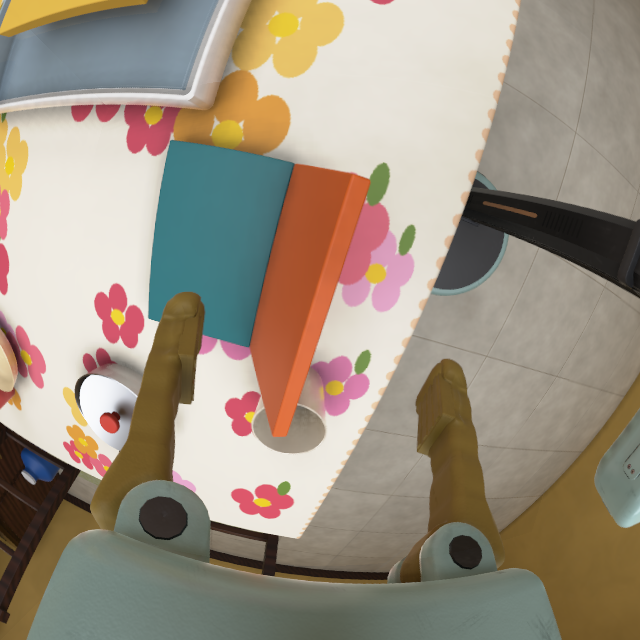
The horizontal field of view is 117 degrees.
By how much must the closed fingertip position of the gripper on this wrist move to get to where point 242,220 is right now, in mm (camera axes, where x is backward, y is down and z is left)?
(-173, -119, 80)

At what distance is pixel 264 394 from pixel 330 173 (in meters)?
0.206

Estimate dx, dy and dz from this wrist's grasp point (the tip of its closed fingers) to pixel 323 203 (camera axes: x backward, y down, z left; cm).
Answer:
(-7.0, -9.5, -0.3)

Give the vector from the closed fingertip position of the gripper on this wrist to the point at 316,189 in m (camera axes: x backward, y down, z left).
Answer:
(-0.085, -0.112, 0.002)

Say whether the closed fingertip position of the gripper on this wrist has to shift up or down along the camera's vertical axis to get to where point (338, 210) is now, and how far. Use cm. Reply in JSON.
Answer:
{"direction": "up", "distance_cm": 8.2}

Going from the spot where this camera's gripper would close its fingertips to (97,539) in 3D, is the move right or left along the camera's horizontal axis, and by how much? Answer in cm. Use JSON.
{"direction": "left", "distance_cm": 3.0}

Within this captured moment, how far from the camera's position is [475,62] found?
244 mm

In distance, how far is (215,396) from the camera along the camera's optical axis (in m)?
0.448

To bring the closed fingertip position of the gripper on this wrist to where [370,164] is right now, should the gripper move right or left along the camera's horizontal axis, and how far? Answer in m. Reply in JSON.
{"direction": "right", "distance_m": 0.055}

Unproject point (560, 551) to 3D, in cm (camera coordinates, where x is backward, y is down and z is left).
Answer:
(-143.6, 180.1, -187.1)

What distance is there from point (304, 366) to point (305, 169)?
0.166m

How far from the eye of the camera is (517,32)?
67.1 centimetres

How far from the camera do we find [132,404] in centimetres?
41.3

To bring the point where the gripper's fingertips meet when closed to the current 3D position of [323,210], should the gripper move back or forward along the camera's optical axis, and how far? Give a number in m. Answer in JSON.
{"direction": "forward", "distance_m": 0.069}

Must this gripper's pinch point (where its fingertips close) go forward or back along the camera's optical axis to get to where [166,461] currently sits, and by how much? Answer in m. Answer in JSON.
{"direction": "back", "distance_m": 0.076}

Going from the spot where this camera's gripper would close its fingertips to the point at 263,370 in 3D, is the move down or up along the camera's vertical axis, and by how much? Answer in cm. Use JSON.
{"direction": "down", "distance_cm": 3.5}

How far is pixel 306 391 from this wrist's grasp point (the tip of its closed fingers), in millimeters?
238

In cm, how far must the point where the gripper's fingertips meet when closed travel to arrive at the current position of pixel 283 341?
12.2

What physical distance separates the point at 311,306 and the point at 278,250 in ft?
0.365

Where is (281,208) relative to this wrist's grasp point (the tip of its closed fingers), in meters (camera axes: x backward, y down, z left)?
(-0.168, -0.128, 0.039)
